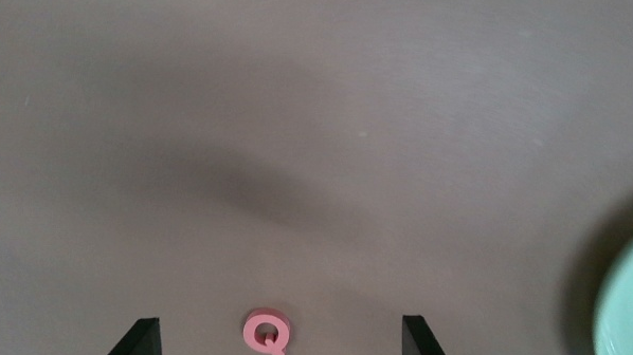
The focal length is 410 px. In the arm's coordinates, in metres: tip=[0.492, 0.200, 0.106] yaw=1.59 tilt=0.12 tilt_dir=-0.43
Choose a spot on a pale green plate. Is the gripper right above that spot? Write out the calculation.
Pale green plate: at (619, 305)
Spot straight below the gripper: (299, 226)
Gap right in the image ≈ 0.215 m
Gap up in the image ≈ -0.054 m
Image right, in the arm's axes = (cos(yaw), sin(yaw)) = (cos(1.59), sin(1.59)) = (-0.019, 1.000)
Image up, in the arm's axes = (-sin(yaw), cos(yaw)) = (-1.000, -0.019)
Move = gap right * image right + gap up * image up = 0.215 * (-0.019, 1.000) + (-0.054) * (-1.000, -0.019) = (0.050, 0.216) m
Goal = tip + move = (0.492, 0.200) + (0.050, 0.216) = (0.542, 0.416) m
Length of the move = sqrt(0.050^2 + 0.216^2) = 0.222 m
Lined up (within 0.02 m)? 0.222 >= 0.02, so no
